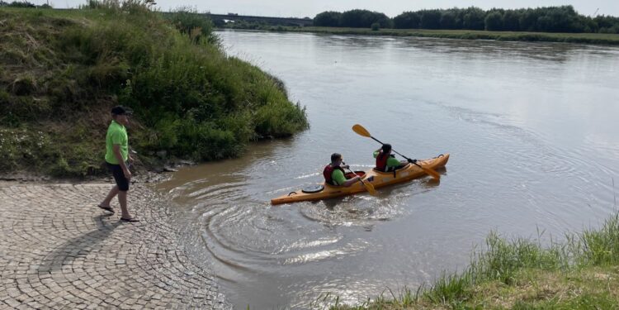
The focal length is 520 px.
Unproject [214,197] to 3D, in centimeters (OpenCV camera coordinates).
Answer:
(-167, 75, 914)

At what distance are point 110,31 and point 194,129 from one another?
3.21 m

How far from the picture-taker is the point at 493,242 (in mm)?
6934

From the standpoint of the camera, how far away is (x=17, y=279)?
217 inches

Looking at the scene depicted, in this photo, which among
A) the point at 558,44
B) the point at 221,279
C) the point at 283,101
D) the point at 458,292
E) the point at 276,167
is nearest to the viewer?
the point at 458,292

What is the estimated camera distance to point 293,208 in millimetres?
8883

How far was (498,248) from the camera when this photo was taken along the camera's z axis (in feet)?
21.5

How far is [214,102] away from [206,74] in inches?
37.4

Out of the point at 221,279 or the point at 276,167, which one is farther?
the point at 276,167

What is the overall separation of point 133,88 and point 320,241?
6.30 metres

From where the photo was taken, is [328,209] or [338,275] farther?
[328,209]

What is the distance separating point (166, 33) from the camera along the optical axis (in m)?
14.1

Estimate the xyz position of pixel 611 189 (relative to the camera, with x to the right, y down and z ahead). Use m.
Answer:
(6.21, 0.71, 10.73)

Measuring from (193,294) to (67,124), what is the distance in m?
6.10

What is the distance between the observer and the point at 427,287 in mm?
6410

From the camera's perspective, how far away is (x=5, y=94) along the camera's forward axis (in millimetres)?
10102

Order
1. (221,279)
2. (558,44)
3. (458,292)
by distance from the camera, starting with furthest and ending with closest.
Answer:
(558,44)
(221,279)
(458,292)

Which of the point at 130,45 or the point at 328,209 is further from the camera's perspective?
the point at 130,45

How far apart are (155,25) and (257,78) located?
3.37 m

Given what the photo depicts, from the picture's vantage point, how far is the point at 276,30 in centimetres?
7844

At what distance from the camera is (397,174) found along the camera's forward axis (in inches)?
421

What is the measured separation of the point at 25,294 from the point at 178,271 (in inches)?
64.6

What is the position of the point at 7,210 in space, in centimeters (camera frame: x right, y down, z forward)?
(-422, 77, 729)
